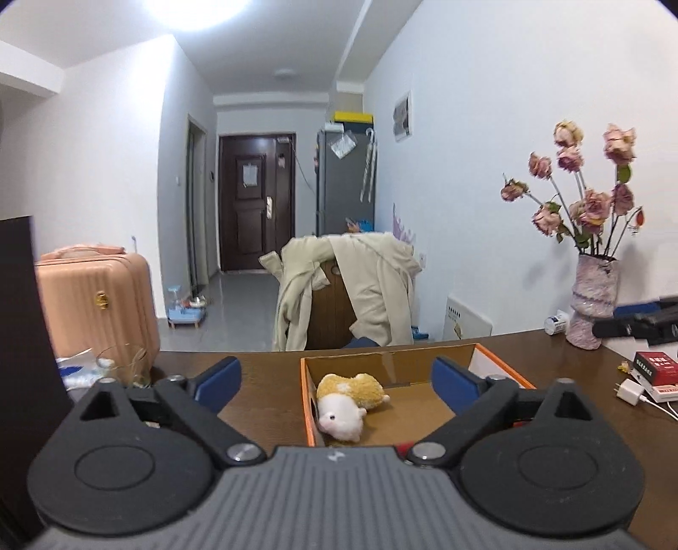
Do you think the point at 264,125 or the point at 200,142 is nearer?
the point at 200,142

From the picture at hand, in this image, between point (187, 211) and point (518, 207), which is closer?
point (518, 207)

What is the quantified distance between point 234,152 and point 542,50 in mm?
4379

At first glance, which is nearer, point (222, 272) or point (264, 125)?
point (264, 125)

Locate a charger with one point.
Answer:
(629,391)

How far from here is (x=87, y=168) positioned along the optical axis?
6.791ft

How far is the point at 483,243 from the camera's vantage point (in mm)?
1287

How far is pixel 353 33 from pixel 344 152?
119.8 cm

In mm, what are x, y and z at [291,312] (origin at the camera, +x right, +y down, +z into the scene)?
(-166, 108, 1124)

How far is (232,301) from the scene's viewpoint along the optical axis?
131.97 inches

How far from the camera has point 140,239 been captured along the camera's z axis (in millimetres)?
2345

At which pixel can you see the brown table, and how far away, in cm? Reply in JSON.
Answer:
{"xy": [271, 381], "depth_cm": 55.1}

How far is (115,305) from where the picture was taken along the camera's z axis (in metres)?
0.415

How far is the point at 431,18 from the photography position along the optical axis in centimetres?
141.1

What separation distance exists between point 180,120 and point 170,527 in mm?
3482

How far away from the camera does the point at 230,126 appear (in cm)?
413.5

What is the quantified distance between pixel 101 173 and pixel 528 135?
308.2cm

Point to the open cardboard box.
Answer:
(501,369)

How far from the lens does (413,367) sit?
0.538 m

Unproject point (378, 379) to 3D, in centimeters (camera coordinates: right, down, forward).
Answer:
(7.0, 17.0, 53.4)

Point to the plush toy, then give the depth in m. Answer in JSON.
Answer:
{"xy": [352, 402], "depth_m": 0.423}
